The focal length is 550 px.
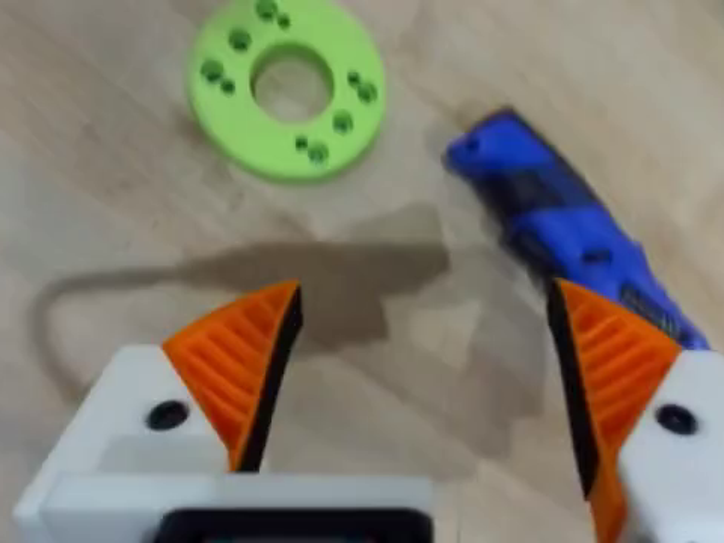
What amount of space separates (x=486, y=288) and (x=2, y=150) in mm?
235

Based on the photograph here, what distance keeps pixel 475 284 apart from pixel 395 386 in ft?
0.227

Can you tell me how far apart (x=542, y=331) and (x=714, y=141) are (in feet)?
0.531

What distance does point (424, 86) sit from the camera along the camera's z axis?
285 mm

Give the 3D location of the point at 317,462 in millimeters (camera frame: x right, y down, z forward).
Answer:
(-22, 96, 283)

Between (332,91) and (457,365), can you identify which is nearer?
(332,91)

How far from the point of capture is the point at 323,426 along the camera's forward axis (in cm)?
28.3

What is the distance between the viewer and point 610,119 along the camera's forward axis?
0.306 m

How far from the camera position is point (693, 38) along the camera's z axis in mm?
314

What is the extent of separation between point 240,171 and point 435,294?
116mm

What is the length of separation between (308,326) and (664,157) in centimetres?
22.9

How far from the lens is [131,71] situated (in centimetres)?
26.1

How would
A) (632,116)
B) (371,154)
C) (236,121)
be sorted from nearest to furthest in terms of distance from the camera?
1. (236,121)
2. (371,154)
3. (632,116)

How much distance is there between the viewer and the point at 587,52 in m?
0.302

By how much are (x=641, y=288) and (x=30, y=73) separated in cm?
29.3

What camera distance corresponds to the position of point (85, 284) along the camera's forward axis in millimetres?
261

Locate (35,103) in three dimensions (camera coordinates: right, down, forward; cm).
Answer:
(-14.2, -7.4, 25.4)

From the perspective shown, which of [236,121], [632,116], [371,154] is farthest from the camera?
[632,116]

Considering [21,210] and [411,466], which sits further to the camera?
[411,466]

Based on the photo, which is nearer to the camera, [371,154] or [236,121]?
[236,121]

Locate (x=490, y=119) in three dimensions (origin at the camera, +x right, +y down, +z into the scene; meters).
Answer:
(0.069, -0.081, 0.287)

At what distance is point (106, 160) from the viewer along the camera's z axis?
26.0 cm

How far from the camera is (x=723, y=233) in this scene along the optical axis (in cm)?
32.1
